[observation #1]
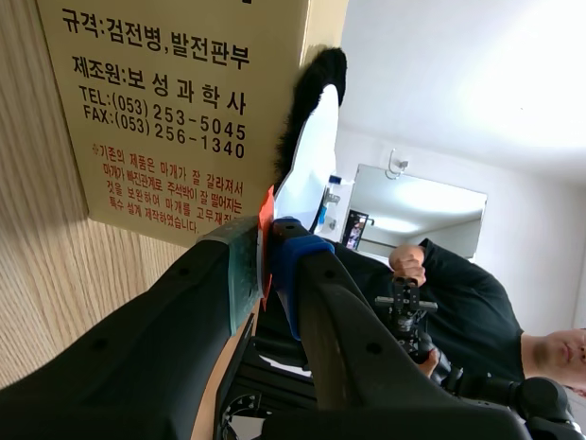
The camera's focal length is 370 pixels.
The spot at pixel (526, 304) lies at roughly 235cm from the camera.
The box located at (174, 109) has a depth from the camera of 15cm.
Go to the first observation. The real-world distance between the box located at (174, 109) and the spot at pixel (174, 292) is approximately 9cm.
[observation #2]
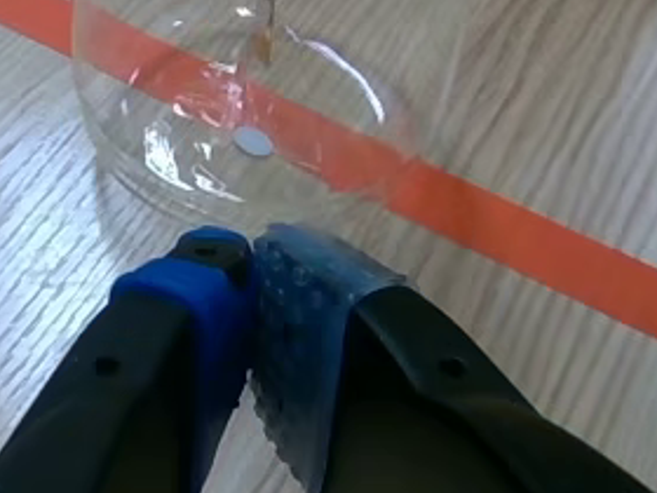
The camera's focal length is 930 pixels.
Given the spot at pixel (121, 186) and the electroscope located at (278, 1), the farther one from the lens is the spot at pixel (121, 186).
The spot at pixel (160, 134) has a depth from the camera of 20cm.
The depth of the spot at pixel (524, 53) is 29cm.
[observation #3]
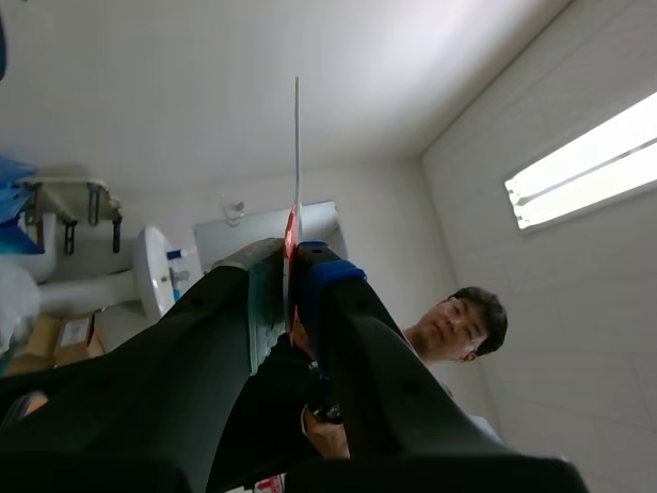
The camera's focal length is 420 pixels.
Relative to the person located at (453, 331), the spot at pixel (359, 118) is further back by 97cm.
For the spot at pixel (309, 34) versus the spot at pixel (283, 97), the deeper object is the spot at pixel (283, 97).
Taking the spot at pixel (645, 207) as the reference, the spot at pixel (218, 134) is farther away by 55cm.
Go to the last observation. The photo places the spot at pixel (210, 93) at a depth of 159cm.
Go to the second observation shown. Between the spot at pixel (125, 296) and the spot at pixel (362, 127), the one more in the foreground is the spot at pixel (125, 296).
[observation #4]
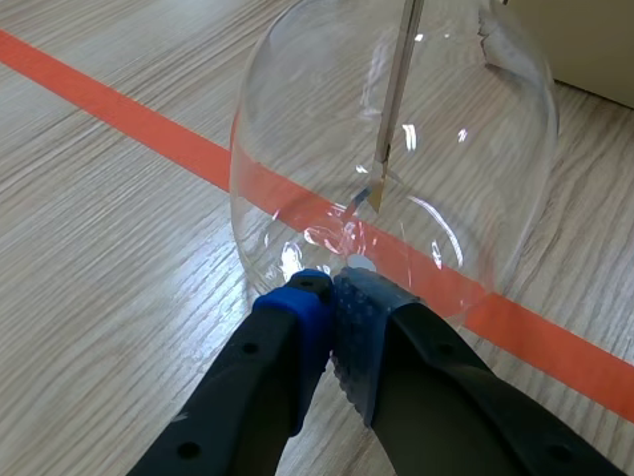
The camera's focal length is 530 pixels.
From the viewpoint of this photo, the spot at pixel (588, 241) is 21cm away.
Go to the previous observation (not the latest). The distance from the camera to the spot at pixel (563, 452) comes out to 203cm.
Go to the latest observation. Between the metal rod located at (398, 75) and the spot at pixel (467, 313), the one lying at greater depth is the spot at pixel (467, 313).
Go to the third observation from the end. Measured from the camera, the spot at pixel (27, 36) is 27cm away.
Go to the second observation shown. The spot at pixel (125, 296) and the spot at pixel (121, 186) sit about 13cm from each other.
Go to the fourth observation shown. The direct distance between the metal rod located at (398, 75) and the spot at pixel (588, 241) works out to 13cm.
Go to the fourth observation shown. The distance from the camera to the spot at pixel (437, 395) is 9cm.
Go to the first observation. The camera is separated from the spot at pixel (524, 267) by 236cm.
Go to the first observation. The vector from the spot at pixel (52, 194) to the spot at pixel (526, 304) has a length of 278cm.
